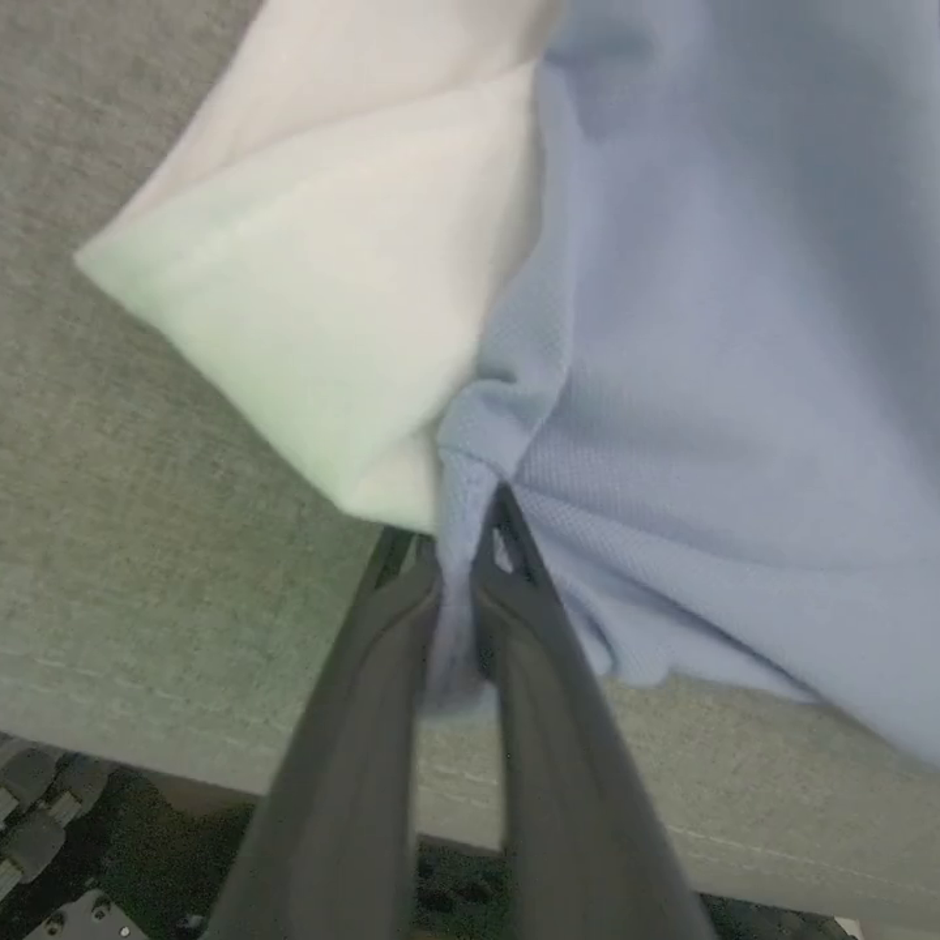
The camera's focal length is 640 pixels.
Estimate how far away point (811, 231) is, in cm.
11.0
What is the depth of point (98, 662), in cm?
10.4
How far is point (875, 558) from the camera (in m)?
0.124
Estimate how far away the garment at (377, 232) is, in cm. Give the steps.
Real size ≈ 5.3 cm
Endpoints: (166, 160), (505, 277)
Size in pixels = √((505 − 166)² + (277 − 160)²) = 359 px
Depth = focal length × real size ÷ size in pixels = 640 × 5.3 ÷ 359 = 9.4 cm
